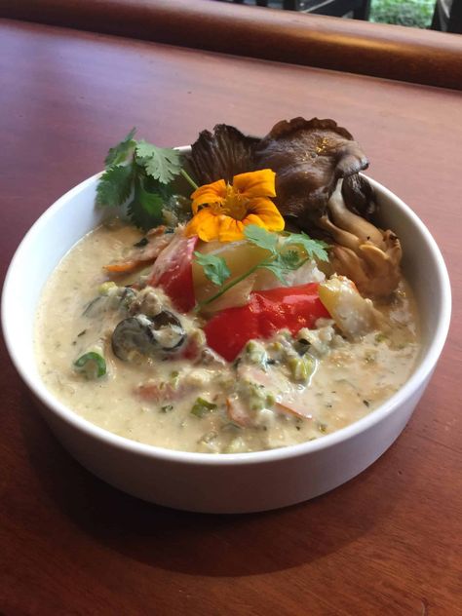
camera-to-red bell pepper piece located at (264, 318) distance: 39.1cm.
the green herb garnish located at (140, 179) distance to camera: 45.4cm.
camera range to the oyster mushroom located at (314, 192): 42.8cm.
est. distance the green herb garnish located at (140, 179) to the cilantro sprig located at (274, 262): 9.0cm.
the brown mushroom cap located at (308, 163) depth estimate: 43.6cm.
less depth (the spot at pixel (419, 135) vs the spot at pixel (391, 379)): The spot at pixel (391, 379).
